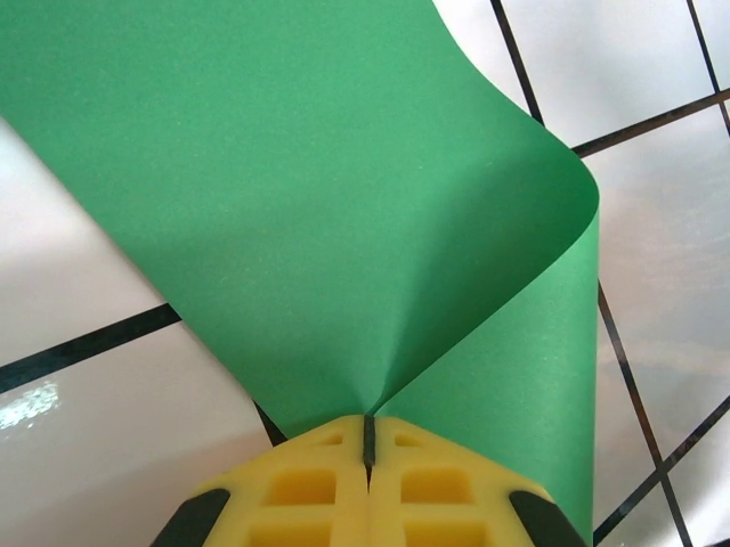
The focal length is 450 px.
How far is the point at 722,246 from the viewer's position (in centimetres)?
16.4

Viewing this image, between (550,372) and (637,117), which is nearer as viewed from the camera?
(550,372)

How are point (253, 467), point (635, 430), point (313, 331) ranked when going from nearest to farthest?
point (253, 467) < point (313, 331) < point (635, 430)

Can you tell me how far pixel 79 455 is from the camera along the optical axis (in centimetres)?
7.5

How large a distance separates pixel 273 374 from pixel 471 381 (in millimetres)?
41

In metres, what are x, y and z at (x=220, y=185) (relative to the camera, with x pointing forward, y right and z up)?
(0.088, -0.028, 0.018)

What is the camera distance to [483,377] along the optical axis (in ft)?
0.314

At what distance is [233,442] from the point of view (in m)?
0.085

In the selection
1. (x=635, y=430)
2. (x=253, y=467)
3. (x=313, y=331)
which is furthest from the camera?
(x=635, y=430)

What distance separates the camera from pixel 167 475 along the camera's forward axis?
80 millimetres

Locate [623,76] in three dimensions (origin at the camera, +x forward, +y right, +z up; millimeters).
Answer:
(148, 86, 66)

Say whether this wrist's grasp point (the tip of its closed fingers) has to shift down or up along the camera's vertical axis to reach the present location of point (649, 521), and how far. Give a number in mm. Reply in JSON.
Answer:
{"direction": "down", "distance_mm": 39}

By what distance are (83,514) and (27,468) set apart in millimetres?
12

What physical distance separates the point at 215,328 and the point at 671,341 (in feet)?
0.467

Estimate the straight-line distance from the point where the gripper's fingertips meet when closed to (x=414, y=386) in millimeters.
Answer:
14

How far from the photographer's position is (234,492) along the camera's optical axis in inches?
2.50

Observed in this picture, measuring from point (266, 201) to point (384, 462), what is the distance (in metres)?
0.054

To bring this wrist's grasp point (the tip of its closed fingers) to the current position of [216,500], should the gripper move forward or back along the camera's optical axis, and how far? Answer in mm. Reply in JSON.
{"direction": "back", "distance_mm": 32}

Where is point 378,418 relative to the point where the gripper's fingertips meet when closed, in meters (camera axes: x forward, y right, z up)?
(-0.004, 0.002, 0.006)

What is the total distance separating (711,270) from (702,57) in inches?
3.22

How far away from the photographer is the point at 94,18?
81 mm

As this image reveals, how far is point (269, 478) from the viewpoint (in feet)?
0.225

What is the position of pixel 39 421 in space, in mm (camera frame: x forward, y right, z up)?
(73, -53, -24)

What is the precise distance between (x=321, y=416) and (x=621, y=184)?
119 mm

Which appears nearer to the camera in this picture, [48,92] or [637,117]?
[48,92]

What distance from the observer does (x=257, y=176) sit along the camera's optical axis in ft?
0.299

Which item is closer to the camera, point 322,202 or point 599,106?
point 322,202
